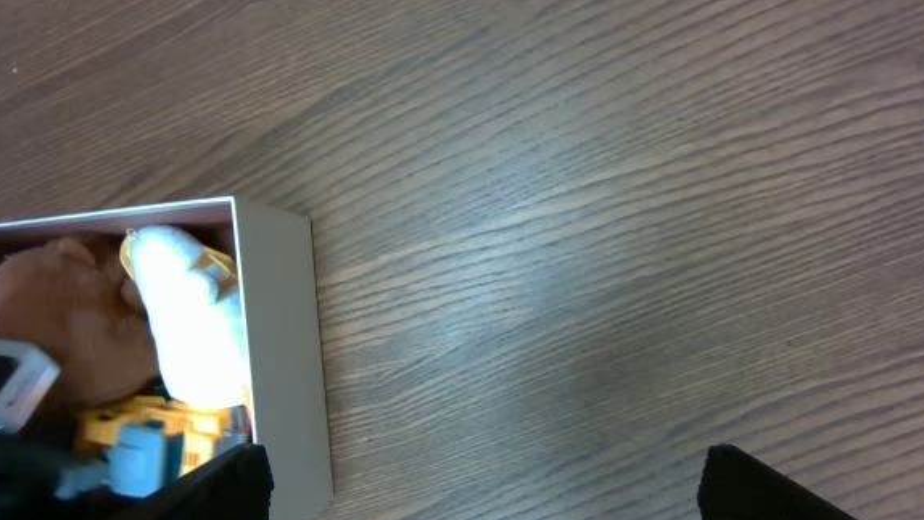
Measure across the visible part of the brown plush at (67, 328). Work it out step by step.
Physical size ≈ 10.0 cm
Opposite edges: (40, 246), (93, 405)
Size in pixels = √((93 − 40)² + (405 − 246)²) = 168 px
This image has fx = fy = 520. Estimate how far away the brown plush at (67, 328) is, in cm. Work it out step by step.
Depth = focal length × physical size / size in pixels = 520 × 10.0 / 168 = 31.0 cm
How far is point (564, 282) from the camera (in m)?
0.340
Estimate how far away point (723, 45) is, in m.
0.328
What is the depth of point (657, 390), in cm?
33.2
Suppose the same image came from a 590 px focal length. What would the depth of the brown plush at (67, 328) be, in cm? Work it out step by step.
Depth = focal length × physical size / size in pixels = 590 × 10.0 / 168 = 35.1 cm
